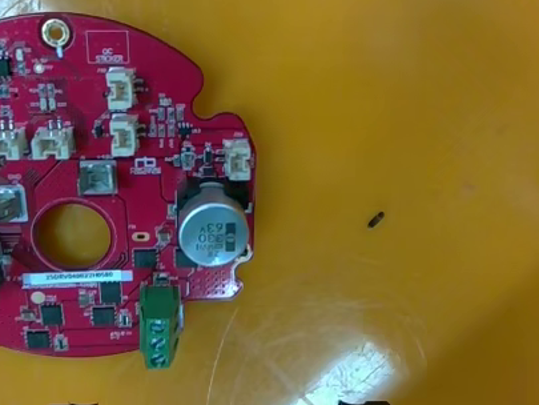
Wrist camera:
When handing tools across in bottom-to-top image order, which of the silver cylinder near column 208, row 228 or the green connector passes over first?
the green connector
To spot the green connector near the beginning of an edge-to-edge sweep of the photo, should the sweep begin at the right or left edge?
left
